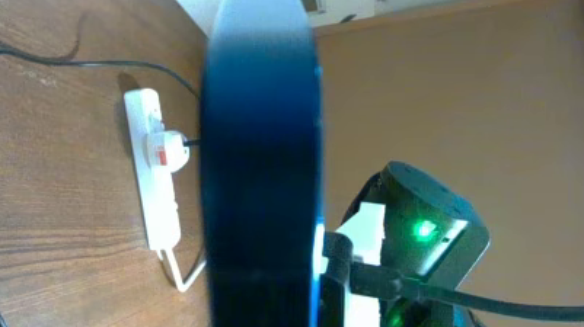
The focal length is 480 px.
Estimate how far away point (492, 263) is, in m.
0.90
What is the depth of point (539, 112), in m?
0.93
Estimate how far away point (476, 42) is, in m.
0.97
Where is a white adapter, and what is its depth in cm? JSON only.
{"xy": [159, 150], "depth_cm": 57.3}
